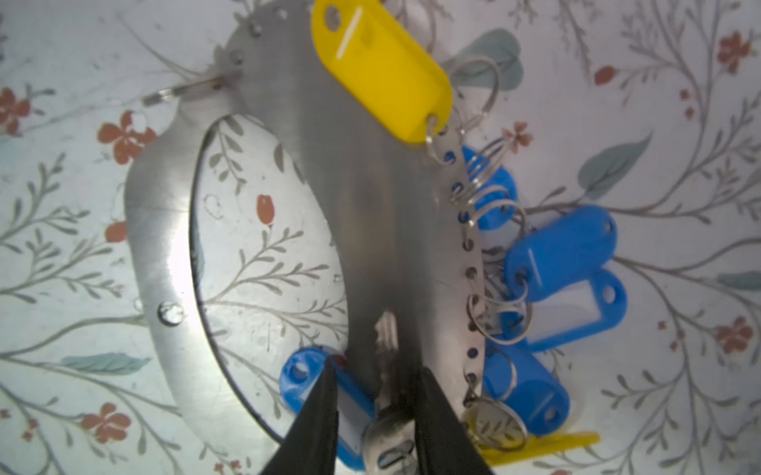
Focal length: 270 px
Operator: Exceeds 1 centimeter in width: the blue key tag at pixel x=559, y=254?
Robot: Yes.
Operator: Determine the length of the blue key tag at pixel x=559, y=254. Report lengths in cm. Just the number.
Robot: 4.6
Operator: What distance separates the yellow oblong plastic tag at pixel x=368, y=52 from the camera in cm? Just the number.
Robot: 7.8
